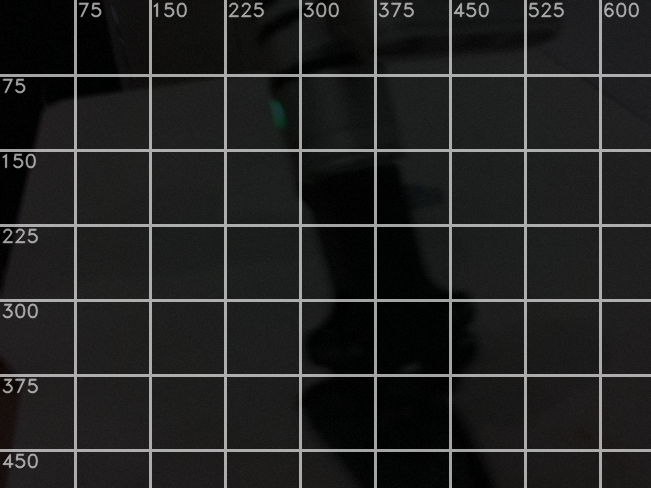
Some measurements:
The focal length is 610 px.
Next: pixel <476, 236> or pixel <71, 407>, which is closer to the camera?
pixel <71, 407>
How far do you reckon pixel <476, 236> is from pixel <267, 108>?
about 11.6 inches
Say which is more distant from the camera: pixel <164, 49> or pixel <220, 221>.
pixel <164, 49>
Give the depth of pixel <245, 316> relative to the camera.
about 16.5 inches
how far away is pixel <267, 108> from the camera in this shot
about 26.1 inches
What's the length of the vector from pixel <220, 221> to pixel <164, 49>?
about 52.1 inches
